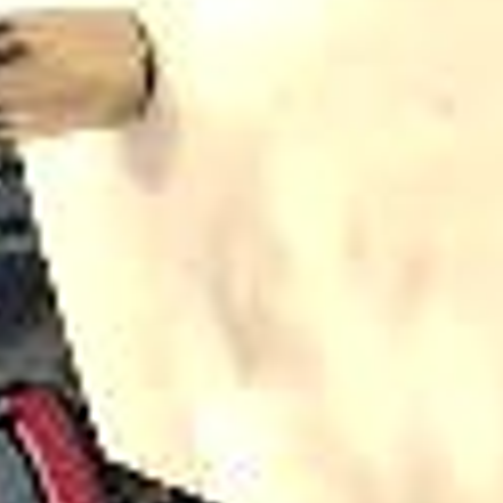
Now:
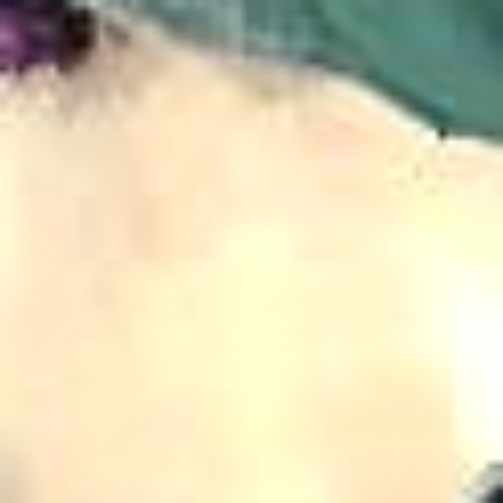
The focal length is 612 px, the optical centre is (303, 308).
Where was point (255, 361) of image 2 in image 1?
out of view
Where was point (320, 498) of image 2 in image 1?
out of view
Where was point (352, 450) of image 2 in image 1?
out of view
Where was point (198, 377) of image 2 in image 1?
out of view
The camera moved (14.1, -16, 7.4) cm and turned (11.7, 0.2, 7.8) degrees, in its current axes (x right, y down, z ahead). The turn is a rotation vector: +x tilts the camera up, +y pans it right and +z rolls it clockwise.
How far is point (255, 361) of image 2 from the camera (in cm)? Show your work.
In image 1: out of view, so can't triangulate
Depth ≈ 15.6 cm
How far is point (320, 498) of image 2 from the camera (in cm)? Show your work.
In image 1: out of view, so can't triangulate
Depth ≈ 15.0 cm
